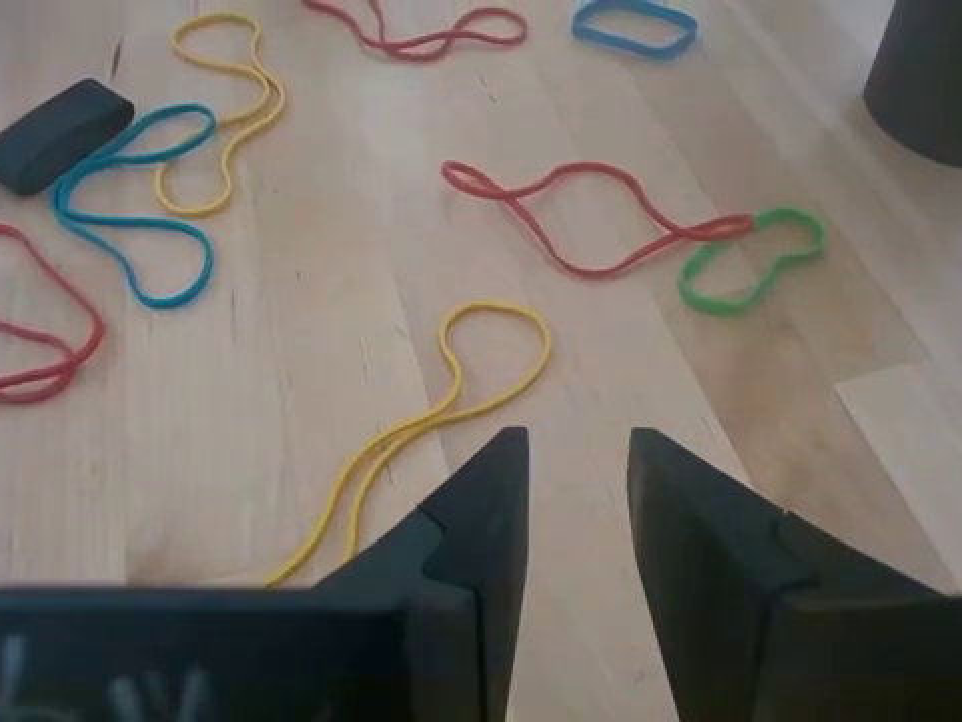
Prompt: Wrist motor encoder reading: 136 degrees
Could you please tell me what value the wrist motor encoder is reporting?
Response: The wrist motor encoder is reporting 136 degrees.

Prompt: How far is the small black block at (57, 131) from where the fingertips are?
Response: 26.2 cm

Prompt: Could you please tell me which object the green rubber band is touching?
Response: A red rubber band

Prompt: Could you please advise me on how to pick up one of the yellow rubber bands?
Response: Pinch a strand gently close to the table surface and lift slowly so it doesn't snag or slip.

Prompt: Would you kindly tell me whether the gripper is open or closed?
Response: The gripper is open, with a gap between its two fingers.

